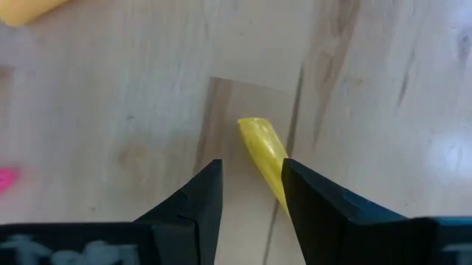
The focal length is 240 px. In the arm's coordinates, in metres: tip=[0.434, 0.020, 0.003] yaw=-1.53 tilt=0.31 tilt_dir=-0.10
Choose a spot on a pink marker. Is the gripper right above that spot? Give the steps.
Pink marker: at (12, 171)
Where the gripper would land: (254, 166)
Offset right in the image ≈ -0.115 m
Offset up in the image ≈ -0.002 m
Image right, in the arm's axes = (cos(yaw), sin(yaw)) = (cos(-1.53), sin(-1.53)) = (0.041, -0.999)
Image up, in the arm's axes = (-sin(yaw), cos(yaw)) = (0.999, 0.041)
Move = offset right × image right + offset up × image up = -0.115 × (0.041, -0.999) + (-0.002) × (0.999, 0.041) = (-0.007, 0.115) m
New position = tip + move = (0.434, 0.020) + (-0.007, 0.115) = (0.427, 0.135) m
Distance to move = √((-0.007)² + 0.115²) = 0.115 m
Lined up (within 0.02 m)? 0.115 ≥ 0.02, so no
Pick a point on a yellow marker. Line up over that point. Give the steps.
Yellow marker: at (264, 146)
Where the gripper would land: (254, 166)
Offset right in the image ≈ 0.004 m
Offset up in the image ≈ 0.010 m
Image right, in the arm's axes = (cos(yaw), sin(yaw)) = (cos(-1.53), sin(-1.53)) = (0.041, -0.999)
Image up, in the arm's axes = (-sin(yaw), cos(yaw)) = (0.999, 0.041)
Move = offset right × image right + offset up × image up = 0.004 × (0.041, -0.999) + 0.010 × (0.999, 0.041) = (0.010, -0.004) m
New position = tip + move = (0.434, 0.020) + (0.010, -0.004) = (0.444, 0.016) m
Distance to move = √(0.010² + (-0.004)²) = 0.011 m
Lined up before moving (within 0.02 m)? 0.011 < 0.02, so yes
